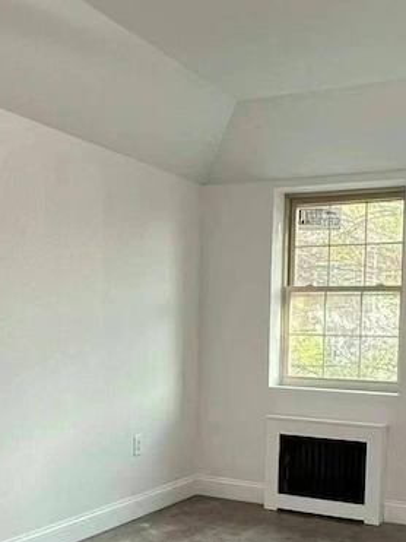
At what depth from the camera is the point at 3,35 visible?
3.17 meters

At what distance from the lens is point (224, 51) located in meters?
3.61

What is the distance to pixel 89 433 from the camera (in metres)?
4.06

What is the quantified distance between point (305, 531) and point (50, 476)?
1.59m

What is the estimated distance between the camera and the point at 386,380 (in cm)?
456

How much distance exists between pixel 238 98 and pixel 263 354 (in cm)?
169

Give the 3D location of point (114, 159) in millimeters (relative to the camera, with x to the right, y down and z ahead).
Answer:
(-516, -639, 4344)

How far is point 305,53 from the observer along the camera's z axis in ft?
11.7

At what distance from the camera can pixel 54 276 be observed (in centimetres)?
386

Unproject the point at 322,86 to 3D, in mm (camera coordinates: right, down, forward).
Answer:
(674, -1010, 4067)

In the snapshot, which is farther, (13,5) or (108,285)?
(108,285)

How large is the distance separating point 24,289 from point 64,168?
73 centimetres

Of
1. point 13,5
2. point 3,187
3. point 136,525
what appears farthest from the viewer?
point 136,525

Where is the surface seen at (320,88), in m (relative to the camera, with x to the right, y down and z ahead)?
(0.67, -1.01, 4.10)

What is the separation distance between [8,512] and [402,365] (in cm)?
253

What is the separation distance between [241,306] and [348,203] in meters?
1.02

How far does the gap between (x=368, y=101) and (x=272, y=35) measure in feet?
3.37

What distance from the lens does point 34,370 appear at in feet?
12.2

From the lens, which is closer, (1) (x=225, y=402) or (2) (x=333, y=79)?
(2) (x=333, y=79)

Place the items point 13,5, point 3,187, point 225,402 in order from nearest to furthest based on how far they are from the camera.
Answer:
point 13,5 → point 3,187 → point 225,402

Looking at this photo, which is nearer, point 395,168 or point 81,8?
point 81,8

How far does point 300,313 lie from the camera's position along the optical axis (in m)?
4.96

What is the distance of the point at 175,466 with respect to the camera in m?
4.85
